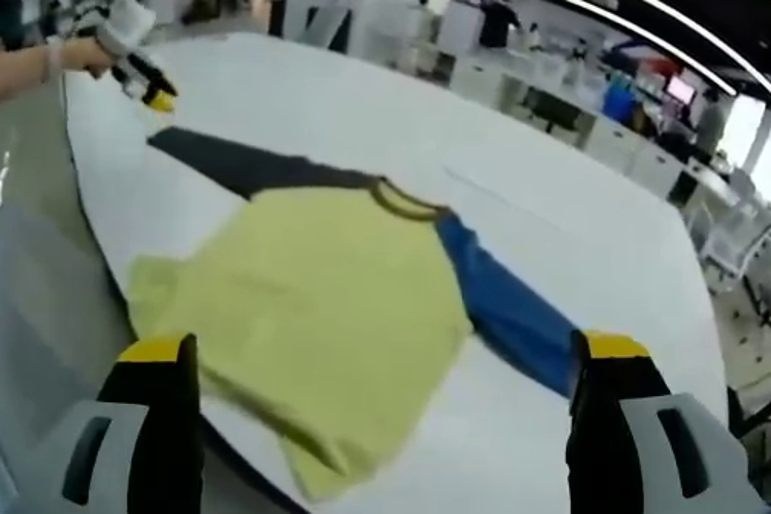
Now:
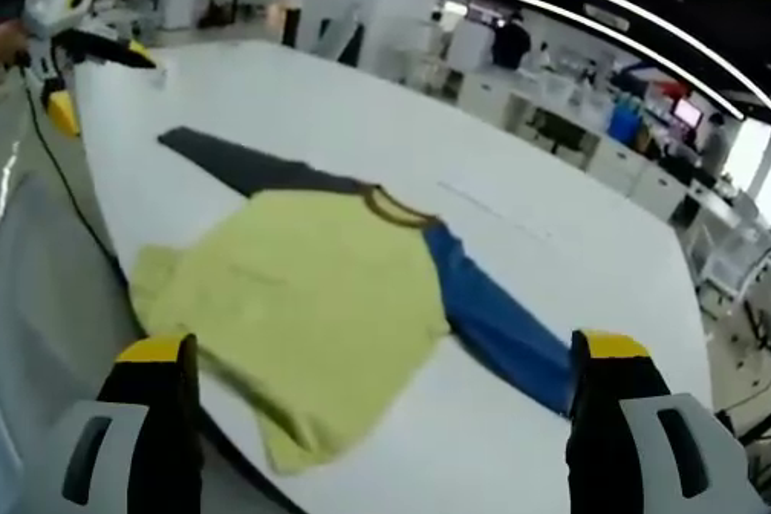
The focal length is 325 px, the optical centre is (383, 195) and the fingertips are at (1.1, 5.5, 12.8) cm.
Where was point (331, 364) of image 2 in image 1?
[354, 378]
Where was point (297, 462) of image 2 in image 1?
[330, 486]
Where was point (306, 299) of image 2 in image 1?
[320, 307]
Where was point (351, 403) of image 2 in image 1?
[377, 417]
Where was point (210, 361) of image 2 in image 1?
[223, 387]
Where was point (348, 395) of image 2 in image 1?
[375, 410]
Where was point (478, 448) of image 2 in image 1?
[511, 452]
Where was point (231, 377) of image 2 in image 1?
[249, 402]
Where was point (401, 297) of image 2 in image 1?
[420, 298]
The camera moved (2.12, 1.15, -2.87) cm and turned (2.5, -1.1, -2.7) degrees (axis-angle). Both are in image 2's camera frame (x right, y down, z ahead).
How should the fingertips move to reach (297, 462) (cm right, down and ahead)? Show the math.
Same point in image 1: (330, 486)
Lens distortion: too large to triangulate
Depth by eye ≈ 19.3 cm
Right of the camera ≈ -7.0 cm
Down from the camera ≈ 22.0 cm
Offset = (right, down, depth) - fingertips = (-7.0, 22.0, 19.3) - (1.1, 5.5, 12.8) = (-8.1, 16.5, 6.5) cm
Between the fingers? no
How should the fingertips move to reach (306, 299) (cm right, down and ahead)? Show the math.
Same point in image 1: (320, 307)
Lens distortion: small
Without the rotation = (320, 307) rotated by (-2.5, 1.1, 2.7) degrees = (320, 320)
Parallax in y = 320 - 299 = 21 px
Pixels from centre = 320 - 195 = 125 px
Depth = (focal length · move down - pixels from centre · move ahead) / parallax = (325 · 1.15 - 125 · (-2.87)) / 21 = (373.75 - (-358.75)) / 21 = 732.5 / 21 = 34.9 cm
Right of the camera ≈ -8.7 cm
Down from the camera ≈ 11.8 cm
Offset = (right, down, depth) - fingertips = (-8.7, 11.8, 34.9) - (1.1, 5.5, 12.8) = (-9.8, 6.3, 22.1) cm
Between the fingers? no
